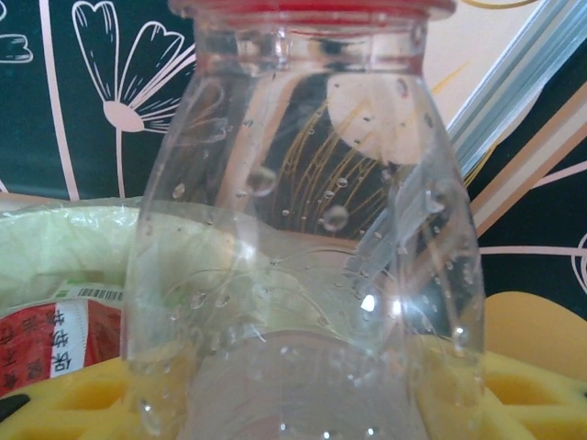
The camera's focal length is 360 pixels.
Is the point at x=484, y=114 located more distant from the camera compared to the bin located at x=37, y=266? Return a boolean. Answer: True
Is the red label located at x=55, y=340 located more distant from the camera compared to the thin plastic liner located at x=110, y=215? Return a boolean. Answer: False
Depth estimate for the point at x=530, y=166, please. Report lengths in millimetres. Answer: Approximately 390 millimetres.
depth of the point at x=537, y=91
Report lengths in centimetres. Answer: Approximately 38.6 centimetres.
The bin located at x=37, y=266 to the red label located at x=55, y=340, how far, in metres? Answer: Approximately 0.088 metres.
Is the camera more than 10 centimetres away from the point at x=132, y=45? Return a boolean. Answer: True
